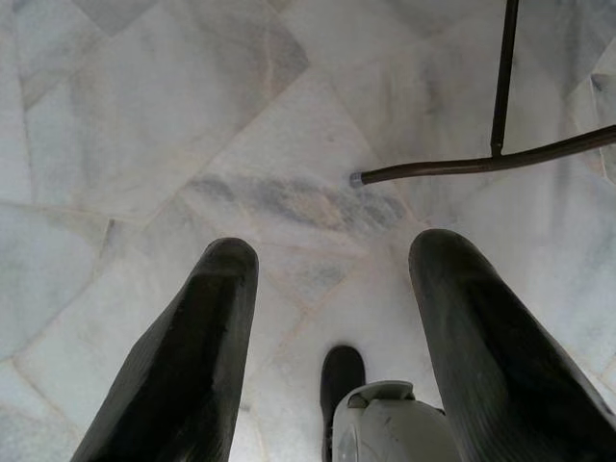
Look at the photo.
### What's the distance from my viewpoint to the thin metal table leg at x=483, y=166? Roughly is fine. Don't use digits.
five hundred thirty-eight millimetres

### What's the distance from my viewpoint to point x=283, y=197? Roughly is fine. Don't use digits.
six hundred seventy-eight millimetres

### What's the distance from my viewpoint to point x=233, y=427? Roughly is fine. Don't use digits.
seventy-eight millimetres

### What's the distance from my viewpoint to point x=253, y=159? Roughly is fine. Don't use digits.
six hundred ninety-two millimetres

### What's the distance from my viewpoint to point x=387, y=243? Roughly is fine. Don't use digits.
six hundred sixty-six millimetres

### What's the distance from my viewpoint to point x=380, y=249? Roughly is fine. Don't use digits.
six hundred sixty-three millimetres

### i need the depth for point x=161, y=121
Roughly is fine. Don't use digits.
seven hundred five millimetres

